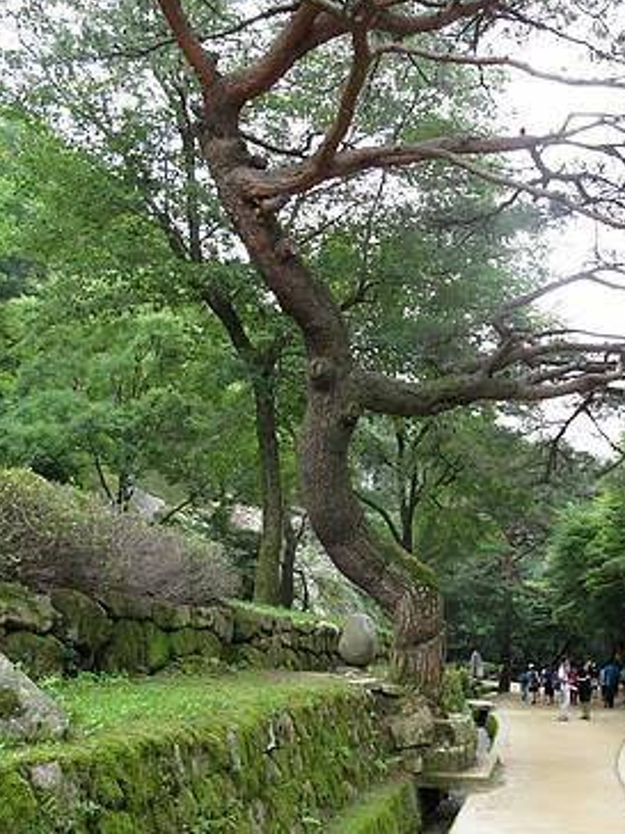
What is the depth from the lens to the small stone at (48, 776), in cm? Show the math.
Opposite edges: (30, 776), (64, 776)
Real size parallel to the image plane ≈ 12.1 cm
Size in the image = 64 - 30 = 34 px
Focal length ≈ 1030 px
Depth = focal length × real size / size in the image = 1030 × 12.1 / 34 = 366.6 cm
